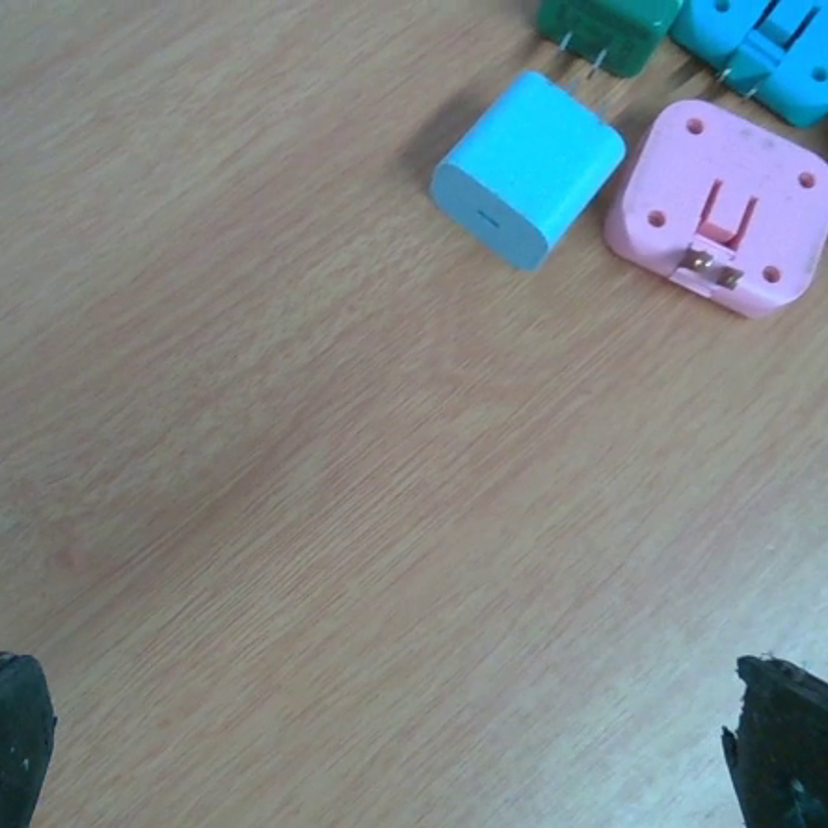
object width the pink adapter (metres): 0.065
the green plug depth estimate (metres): 0.235
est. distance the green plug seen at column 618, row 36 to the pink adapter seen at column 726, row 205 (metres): 0.066
